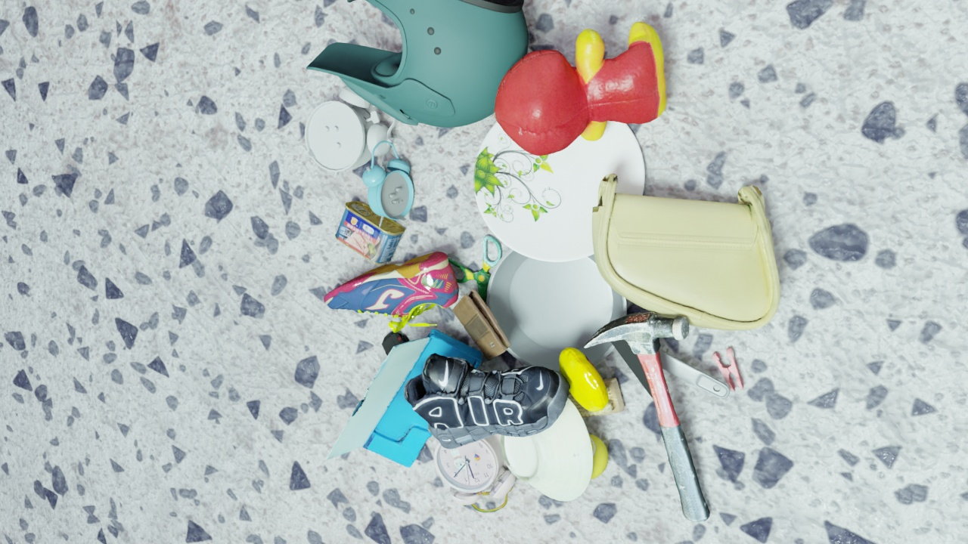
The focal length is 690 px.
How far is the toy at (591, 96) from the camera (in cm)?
85.7
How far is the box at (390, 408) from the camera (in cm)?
107.2
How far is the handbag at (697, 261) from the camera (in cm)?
87.6
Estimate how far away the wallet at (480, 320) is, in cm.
101.2
